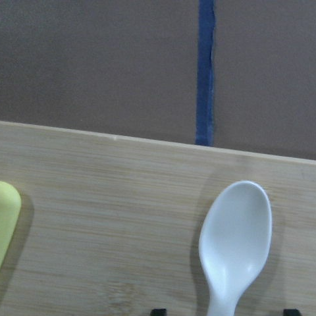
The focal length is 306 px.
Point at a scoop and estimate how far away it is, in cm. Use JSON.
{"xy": [236, 233], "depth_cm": 15.1}
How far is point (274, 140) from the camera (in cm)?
17.6
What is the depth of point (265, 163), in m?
0.16
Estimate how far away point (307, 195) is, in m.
0.16
